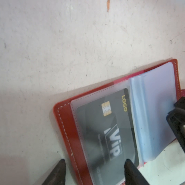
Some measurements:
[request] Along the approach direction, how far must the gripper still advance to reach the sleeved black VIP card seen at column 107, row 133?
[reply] 20 millimetres
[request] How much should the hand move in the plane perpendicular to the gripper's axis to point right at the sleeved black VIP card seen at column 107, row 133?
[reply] right by 12 millimetres, then up by 16 millimetres
